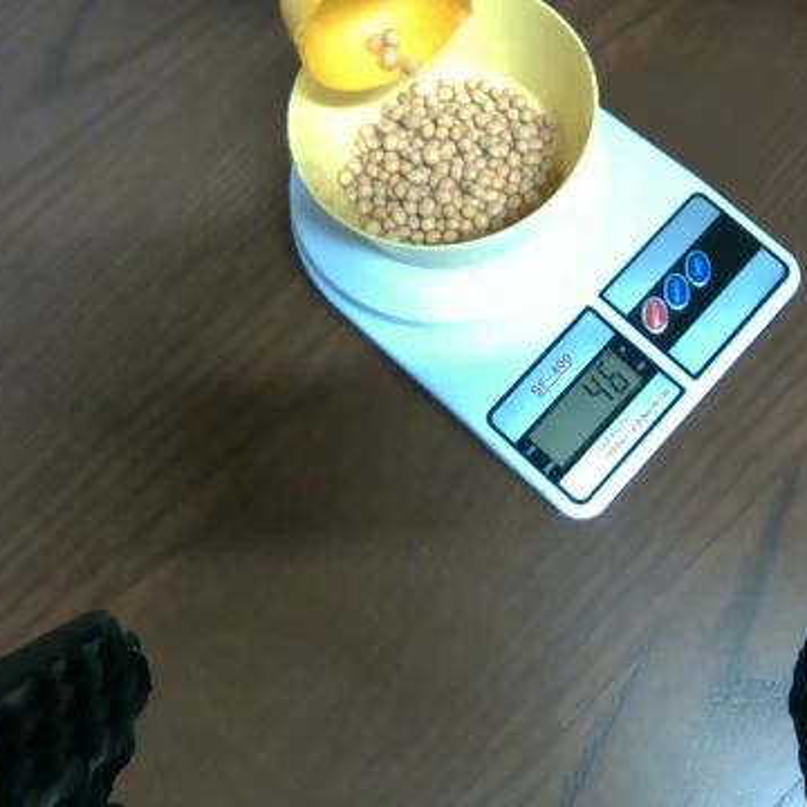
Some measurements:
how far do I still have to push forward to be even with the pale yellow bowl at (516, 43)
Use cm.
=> About 26.9 cm, forward only.
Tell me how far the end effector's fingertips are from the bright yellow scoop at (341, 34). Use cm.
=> Approximately 21.9 cm.
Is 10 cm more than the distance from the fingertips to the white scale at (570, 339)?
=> No.
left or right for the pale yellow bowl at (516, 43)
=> right
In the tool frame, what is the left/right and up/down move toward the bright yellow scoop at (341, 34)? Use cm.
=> It's 4.4 cm to the left and 7.6 cm up.
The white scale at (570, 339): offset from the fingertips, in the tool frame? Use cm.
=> Measured from the fingertips in the gripper frame, the white scale at (570, 339) lies 4.2 cm to the right, 4.1 cm down and 22.3 cm forward.
